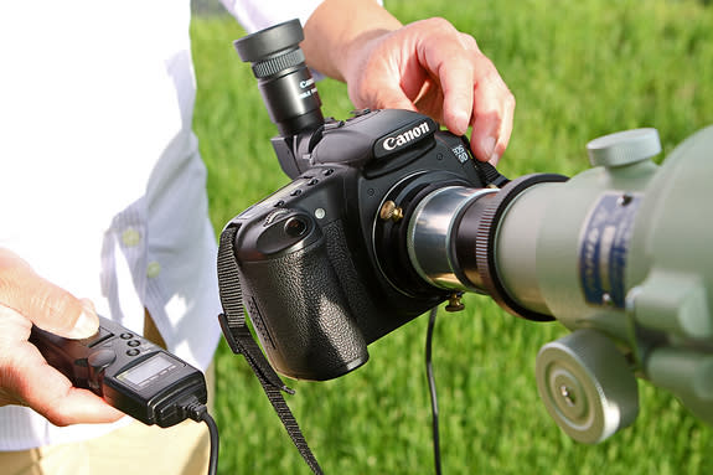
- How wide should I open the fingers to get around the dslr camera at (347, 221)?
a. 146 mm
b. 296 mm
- a. 146 mm
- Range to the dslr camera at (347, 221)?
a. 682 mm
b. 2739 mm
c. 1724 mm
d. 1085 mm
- a. 682 mm
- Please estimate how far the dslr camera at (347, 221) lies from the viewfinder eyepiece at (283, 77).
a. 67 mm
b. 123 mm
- b. 123 mm
